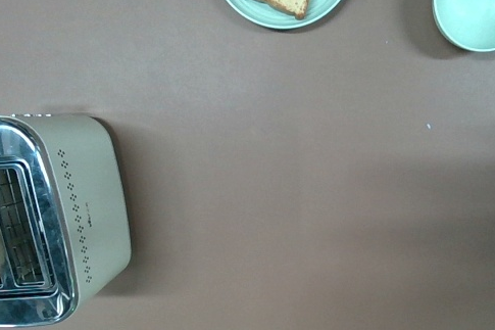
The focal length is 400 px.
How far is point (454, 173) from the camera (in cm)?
59.6
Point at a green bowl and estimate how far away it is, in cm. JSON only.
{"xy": [486, 2], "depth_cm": 52.8}
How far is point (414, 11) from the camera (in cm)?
54.4
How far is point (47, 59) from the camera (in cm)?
57.2
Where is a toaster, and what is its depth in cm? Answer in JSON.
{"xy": [41, 172], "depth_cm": 43.3}
